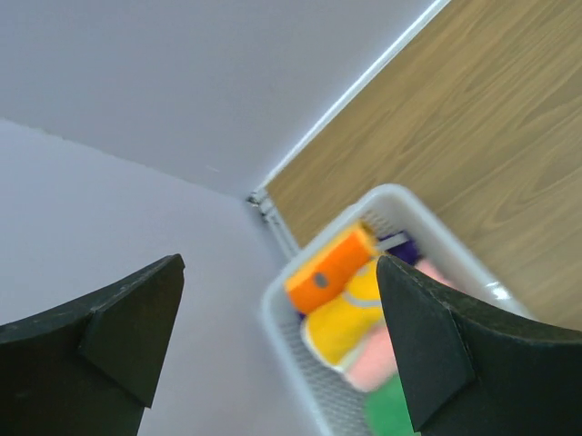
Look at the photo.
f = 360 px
The approach depth from the fingertips to the white basket at (391, 209) is about 22 centimeters.
For alignment with the white basket at (391, 209), the direction of travel is right.
